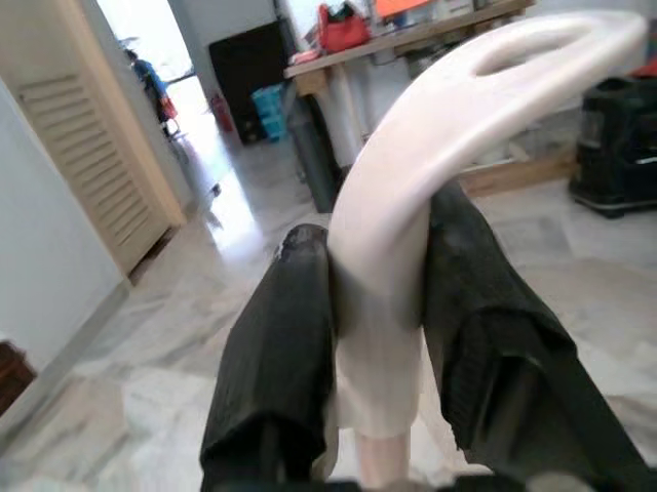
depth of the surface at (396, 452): 12.6cm
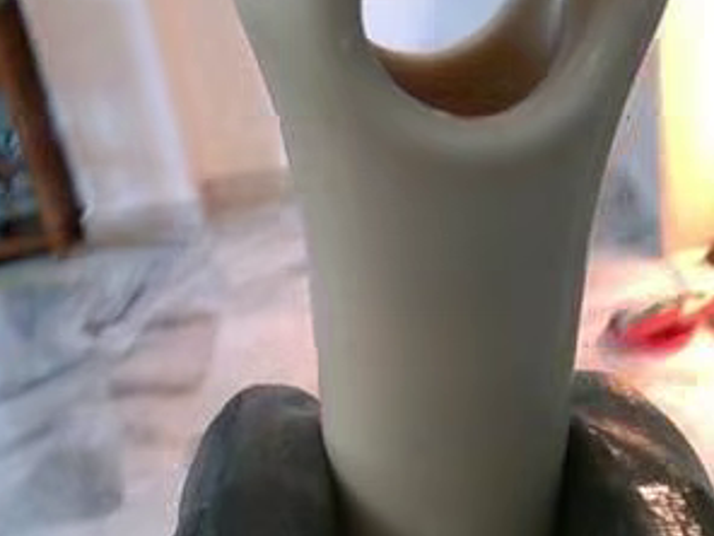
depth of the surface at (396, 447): 7.5cm
